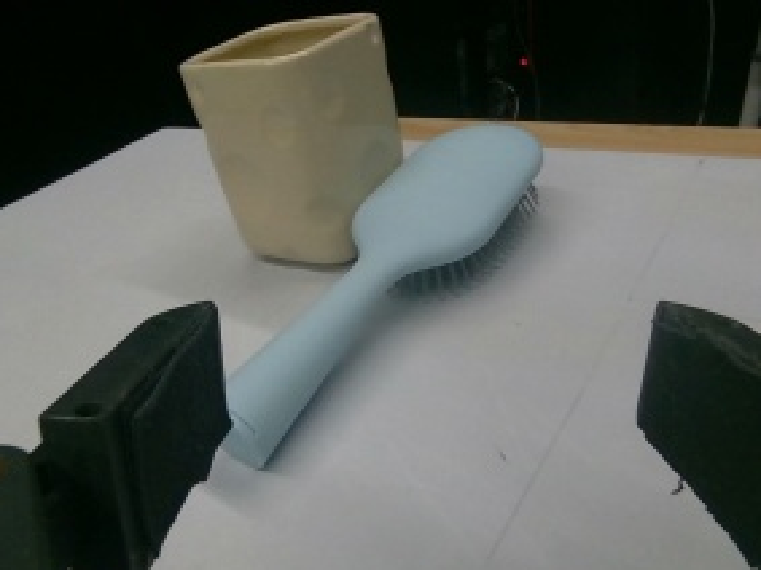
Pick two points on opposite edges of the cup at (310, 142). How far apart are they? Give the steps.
True size ~ 9.3 cm
Endpoints: (215, 166), (395, 121)
Size in the image = sqrt((395 - 215)**2 + (166 - 121)**2) = 186 px
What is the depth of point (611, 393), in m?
0.203
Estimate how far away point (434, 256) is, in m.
0.248
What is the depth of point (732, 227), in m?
0.270
